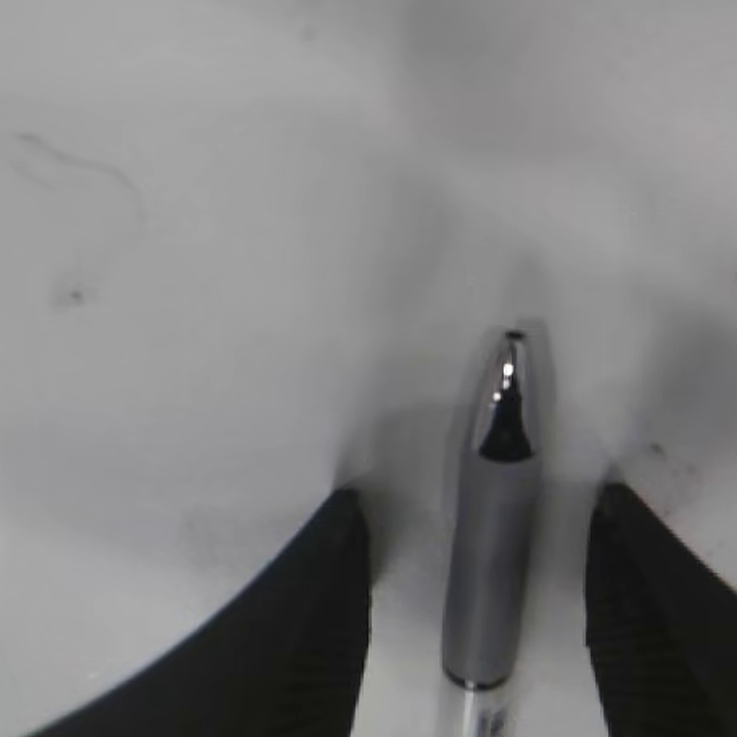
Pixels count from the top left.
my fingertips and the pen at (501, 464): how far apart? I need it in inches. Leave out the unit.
0.8
